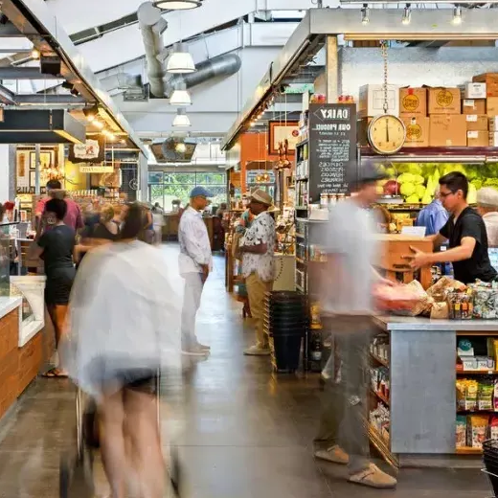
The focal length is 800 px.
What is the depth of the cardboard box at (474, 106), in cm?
762.1
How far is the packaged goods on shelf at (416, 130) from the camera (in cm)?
752.7
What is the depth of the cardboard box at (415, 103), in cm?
753.5
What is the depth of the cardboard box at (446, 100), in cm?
755.1
